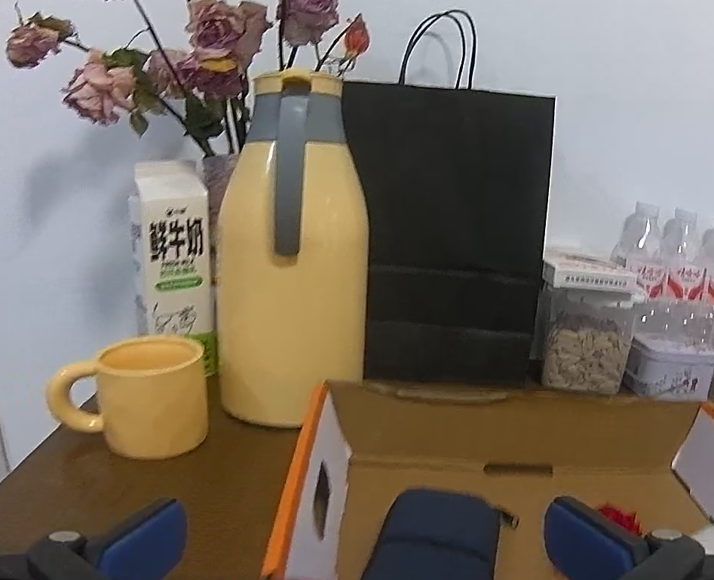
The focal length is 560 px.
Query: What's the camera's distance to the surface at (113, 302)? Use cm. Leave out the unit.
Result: 75.5
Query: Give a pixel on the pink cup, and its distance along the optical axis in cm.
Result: pink cup not visible
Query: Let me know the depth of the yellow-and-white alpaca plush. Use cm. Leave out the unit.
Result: can't see any yellow-and-white alpaca plush
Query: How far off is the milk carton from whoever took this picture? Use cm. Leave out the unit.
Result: 56.1
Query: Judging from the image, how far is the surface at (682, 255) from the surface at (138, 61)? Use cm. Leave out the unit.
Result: 71.3
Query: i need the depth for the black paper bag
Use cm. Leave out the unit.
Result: 60.0
